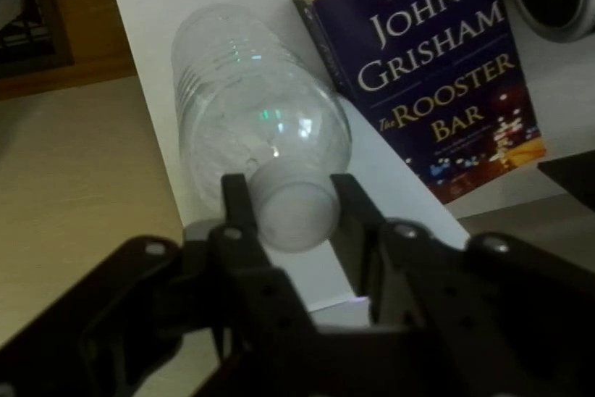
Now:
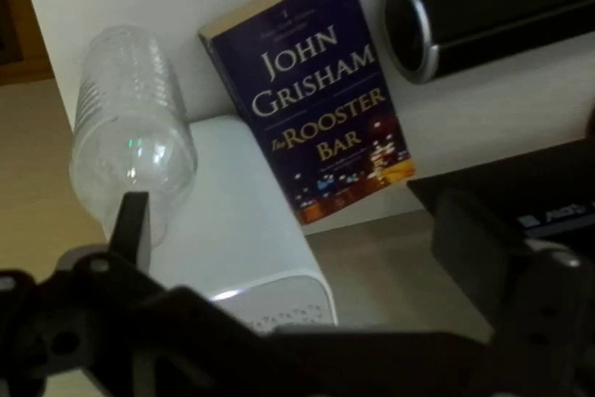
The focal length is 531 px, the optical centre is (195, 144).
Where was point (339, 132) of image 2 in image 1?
[458, 107]
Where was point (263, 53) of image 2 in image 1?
[372, 16]
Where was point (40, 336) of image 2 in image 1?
on the gripper
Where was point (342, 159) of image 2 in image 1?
[461, 139]
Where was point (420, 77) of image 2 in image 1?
[572, 32]
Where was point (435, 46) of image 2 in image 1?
out of view
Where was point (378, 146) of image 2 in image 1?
[504, 123]
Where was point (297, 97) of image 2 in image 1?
[411, 67]
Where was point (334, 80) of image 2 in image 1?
[454, 44]
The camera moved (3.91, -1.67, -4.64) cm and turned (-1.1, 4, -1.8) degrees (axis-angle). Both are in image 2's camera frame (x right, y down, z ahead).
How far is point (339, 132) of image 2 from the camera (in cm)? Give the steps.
Same point in image 1: (458, 107)
Lens distortion: small
Without the rotation = (458, 107) rotated by (1.1, -4, 1.8) degrees = (415, 106)
Parallax in x = 415 - 339 = 76 px
Pixels from centre = 415 - 195 = 220 px
Depth = (focal length · move right - pixels from centre · move ahead) / parallax = (531 · 3.91 - 220 · (-4.64)) / 76 = (2076.21 - (-1020.8)) / 76 = 3097.01 / 76 = 40.8 cm
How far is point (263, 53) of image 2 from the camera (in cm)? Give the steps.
Same point in image 1: (372, 16)
Lens distortion: small
Without the rotation = (372, 16) rotated by (1.1, -4, 1.8) degrees = (336, 13)
Parallax in x = 336 - 263 = 73 px
Pixels from centre = 336 - 195 = 141 px
Depth = (focal length · move right - pixels from centre · move ahead) / parallax = (531 · 3.91 - 141 · (-4.64)) / 73 = (2076.21 - (-654.24)) / 73 = 2730.45 / 73 = 37.4 cm
